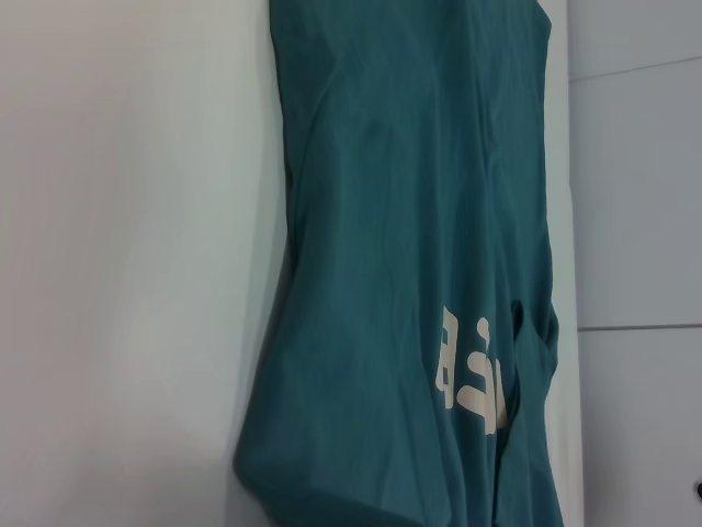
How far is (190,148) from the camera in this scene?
17.9 cm

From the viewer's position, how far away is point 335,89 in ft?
0.778

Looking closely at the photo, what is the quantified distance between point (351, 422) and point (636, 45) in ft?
3.132

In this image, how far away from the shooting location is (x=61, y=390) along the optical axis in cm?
13.5

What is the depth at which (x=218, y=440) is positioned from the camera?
180 mm

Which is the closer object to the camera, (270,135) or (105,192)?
(105,192)

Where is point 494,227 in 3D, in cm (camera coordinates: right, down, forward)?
(9.7, -2.6, 43.1)

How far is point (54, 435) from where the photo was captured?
0.133 m

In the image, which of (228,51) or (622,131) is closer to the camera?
(228,51)

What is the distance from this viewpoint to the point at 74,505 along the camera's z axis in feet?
0.445

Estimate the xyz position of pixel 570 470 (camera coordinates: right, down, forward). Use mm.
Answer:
(253, 225, 752)

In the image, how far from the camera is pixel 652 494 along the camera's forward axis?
856mm

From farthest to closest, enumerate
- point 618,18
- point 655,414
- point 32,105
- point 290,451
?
point 618,18, point 655,414, point 290,451, point 32,105

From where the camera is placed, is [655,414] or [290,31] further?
[655,414]

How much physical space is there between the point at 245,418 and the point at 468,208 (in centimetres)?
24.2

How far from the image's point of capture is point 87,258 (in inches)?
5.66

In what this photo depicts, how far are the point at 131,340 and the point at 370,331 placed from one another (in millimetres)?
115

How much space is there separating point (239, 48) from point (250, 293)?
0.075 metres

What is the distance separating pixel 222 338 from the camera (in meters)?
0.184

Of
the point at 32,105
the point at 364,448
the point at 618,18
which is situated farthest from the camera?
the point at 618,18

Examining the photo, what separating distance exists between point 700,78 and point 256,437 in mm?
962

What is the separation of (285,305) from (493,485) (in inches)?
9.36

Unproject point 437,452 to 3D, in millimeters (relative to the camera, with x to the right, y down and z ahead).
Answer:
(43, 86, 311)
